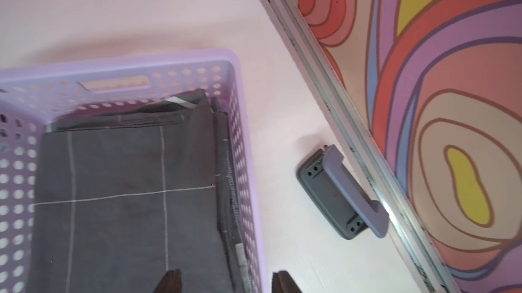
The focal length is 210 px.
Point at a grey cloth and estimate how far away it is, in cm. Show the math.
Pixel: (124, 224)
Opposite edges: (33, 228), (217, 227)
Apparent size = √((217 - 33)² + (228 - 227)²) = 184 px
True size ≈ 19.2 cm
Distance from the camera = focal length · true size / apparent size = 210 · 19.2 / 184 = 21.9 cm
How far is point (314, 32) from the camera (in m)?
0.33
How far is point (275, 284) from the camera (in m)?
0.09
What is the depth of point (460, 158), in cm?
22.0
